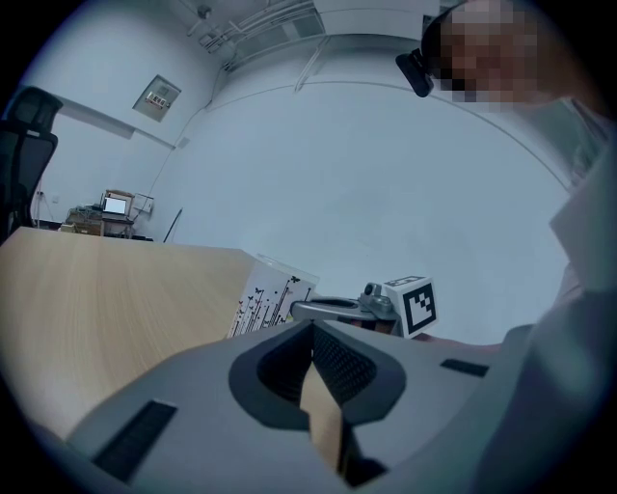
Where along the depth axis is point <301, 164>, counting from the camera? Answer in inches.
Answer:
29.3 inches.
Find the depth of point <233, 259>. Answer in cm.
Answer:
65.1 centimetres.
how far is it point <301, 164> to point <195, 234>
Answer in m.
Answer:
1.055 metres.
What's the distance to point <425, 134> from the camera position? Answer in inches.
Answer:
20.1 inches.
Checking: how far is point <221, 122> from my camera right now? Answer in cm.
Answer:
110.5 centimetres.
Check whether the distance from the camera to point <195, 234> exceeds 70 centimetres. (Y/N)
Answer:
Y.
